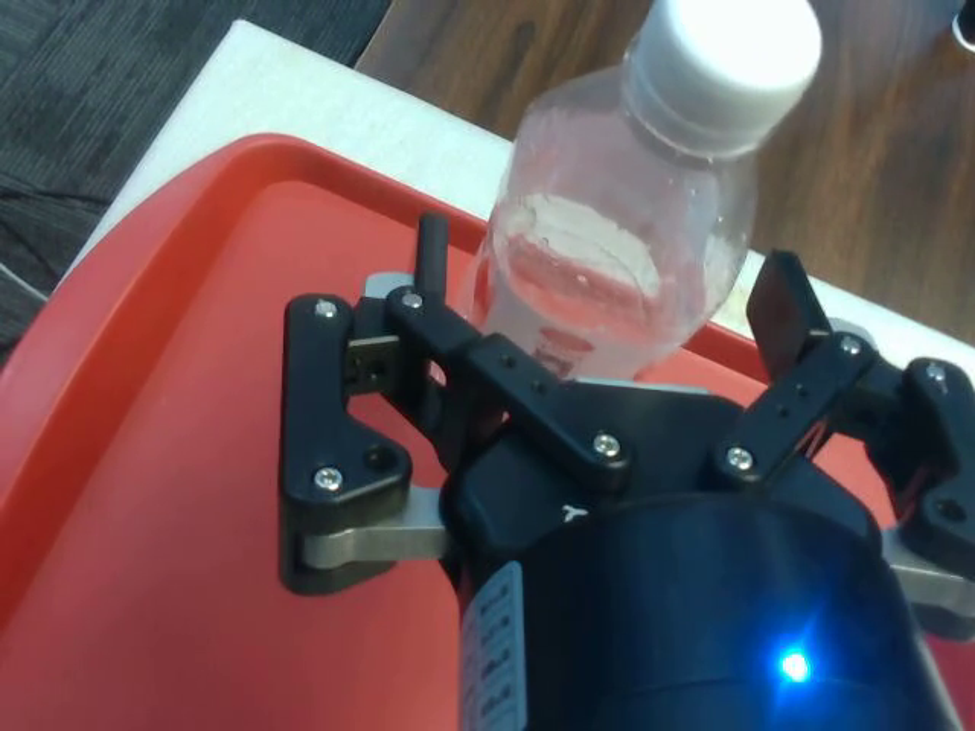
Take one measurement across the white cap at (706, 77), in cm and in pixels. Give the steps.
Real size: about 3.4 cm
Edge pixels: (626, 77), (812, 77)
Size in the image = 812 - 626 = 186 px
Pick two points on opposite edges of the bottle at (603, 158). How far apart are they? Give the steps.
Real size: about 5.9 cm
Edge pixels: (519, 126), (753, 215)
Size in the image = sqrt((753 - 519)^2 + (215 - 126)^2) = 250 px
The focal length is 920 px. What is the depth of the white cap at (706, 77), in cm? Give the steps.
Distance = focal length * real size / size in the image = 920 * 3.4 / 186 = 16.8 cm
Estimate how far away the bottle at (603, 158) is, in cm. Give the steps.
Distance = focal length * real size / size in the image = 920 * 5.9 / 250 = 21.7 cm
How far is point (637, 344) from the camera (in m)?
0.228
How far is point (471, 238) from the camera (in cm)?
39.9
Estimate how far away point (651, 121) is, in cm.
17.9
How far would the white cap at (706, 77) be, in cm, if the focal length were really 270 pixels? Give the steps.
Distance = focal length * real size / size in the image = 270 * 3.4 / 186 = 4.9 cm
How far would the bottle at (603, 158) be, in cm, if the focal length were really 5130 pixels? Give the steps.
Distance = focal length * real size / size in the image = 5130 * 5.9 / 250 = 121.1 cm
